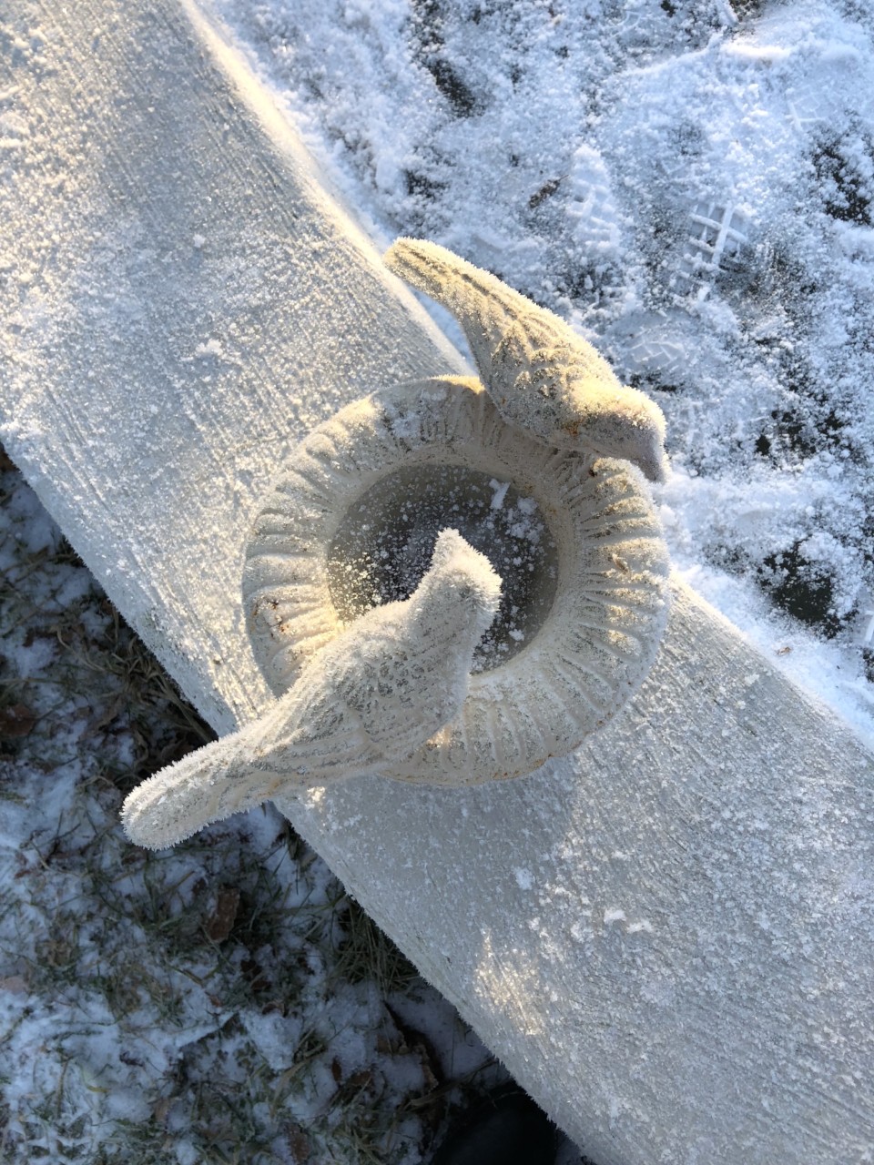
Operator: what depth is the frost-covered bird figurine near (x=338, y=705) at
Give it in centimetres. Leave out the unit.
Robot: 64.7
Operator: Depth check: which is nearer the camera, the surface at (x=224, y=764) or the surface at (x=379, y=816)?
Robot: surface at (x=224, y=764)
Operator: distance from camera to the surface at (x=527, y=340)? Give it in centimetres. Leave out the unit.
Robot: 70.6
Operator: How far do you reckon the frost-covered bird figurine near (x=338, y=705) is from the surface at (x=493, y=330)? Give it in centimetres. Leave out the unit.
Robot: 21.7
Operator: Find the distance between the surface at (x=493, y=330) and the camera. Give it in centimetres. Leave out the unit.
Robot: 71.3
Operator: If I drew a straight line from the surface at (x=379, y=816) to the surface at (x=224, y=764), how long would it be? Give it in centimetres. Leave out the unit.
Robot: 31.7
